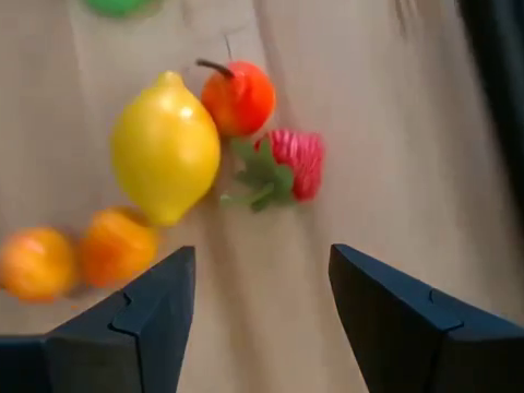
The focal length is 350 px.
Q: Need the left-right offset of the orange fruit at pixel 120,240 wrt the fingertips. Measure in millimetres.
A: left by 55 millimetres
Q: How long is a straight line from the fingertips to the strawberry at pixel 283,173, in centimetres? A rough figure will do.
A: 5 centimetres
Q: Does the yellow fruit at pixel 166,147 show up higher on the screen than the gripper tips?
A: yep
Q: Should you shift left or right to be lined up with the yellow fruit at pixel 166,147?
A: left
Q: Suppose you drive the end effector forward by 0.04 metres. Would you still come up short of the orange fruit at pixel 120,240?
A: nope
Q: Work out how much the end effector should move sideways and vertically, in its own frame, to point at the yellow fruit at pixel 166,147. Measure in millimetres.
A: left by 36 millimetres, up by 27 millimetres
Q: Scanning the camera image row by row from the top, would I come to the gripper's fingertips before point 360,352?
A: yep
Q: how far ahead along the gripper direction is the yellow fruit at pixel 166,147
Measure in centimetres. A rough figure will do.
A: 3 centimetres
